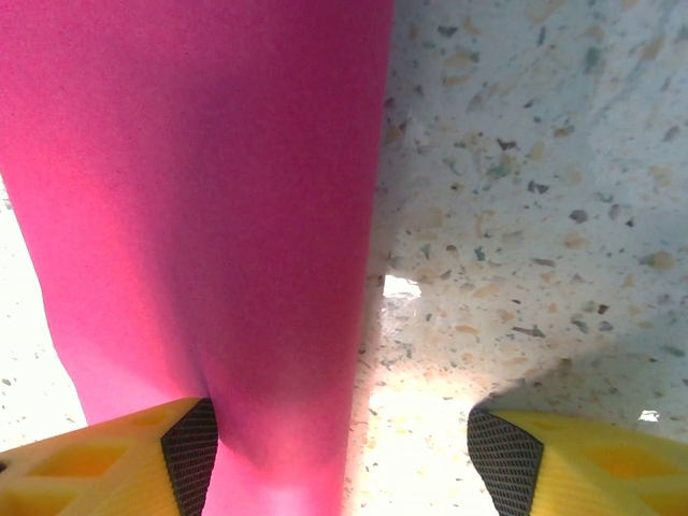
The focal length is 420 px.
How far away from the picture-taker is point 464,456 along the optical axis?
94mm

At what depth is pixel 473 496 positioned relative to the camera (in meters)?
0.100

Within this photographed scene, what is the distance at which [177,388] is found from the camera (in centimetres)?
10.3

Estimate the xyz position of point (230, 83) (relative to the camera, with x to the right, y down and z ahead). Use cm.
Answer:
(-1.8, -2.7, 6.4)

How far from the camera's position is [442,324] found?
3.15 inches

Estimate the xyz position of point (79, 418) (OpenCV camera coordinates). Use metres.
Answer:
(-0.086, 0.050, 0.134)

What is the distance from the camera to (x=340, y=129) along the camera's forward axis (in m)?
0.063

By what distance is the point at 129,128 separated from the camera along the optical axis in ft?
0.241

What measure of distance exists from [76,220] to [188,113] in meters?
0.040

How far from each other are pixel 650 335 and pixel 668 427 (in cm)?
2.1

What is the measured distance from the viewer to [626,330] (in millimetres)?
71

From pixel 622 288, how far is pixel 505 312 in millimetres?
19

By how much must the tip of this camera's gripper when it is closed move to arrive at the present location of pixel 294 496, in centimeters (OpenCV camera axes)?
(-1.4, 2.3, 1.1)

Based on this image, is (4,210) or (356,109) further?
(4,210)

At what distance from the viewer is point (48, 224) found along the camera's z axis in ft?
0.301

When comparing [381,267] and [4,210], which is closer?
[381,267]

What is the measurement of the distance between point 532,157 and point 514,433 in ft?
0.164

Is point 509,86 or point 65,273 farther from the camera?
point 65,273

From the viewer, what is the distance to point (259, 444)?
96mm

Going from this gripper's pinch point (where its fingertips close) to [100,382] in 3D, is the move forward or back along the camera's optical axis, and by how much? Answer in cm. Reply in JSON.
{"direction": "forward", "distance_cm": 2.2}

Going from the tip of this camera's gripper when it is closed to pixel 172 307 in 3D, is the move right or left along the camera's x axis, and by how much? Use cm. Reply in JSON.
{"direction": "left", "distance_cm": 3.9}

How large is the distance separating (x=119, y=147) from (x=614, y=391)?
3.97 inches

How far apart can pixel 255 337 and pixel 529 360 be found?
2.08 inches

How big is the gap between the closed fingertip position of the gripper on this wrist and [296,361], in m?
0.020

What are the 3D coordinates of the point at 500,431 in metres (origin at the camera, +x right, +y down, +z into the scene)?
(0.030, 0.033, 0.082)
